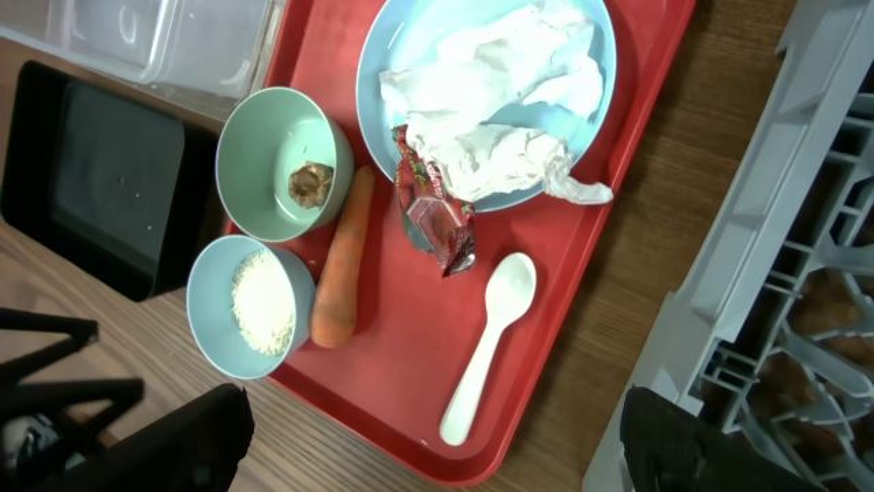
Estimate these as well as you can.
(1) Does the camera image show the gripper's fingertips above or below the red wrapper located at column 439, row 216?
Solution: Below
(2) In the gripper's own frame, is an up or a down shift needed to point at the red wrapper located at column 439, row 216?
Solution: Down
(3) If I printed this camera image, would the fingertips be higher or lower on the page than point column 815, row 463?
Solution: Higher
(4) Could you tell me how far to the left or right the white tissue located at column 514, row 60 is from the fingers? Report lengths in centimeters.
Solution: 5.0 cm to the right
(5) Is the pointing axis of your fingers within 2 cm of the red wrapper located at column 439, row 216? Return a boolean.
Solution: False
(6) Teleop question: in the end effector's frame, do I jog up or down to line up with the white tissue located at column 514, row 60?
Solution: Up
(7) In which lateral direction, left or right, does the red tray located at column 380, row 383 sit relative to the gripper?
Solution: Left
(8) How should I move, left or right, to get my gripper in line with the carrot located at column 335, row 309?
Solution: Left
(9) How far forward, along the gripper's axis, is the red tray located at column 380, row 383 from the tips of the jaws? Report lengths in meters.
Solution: 0.215 m
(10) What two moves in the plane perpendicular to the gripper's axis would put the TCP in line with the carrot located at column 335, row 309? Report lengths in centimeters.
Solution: 7.6 cm to the left, 11.5 cm down
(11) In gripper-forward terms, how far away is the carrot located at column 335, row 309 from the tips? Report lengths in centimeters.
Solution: 21.7 cm
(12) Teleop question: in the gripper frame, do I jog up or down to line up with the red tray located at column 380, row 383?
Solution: Down
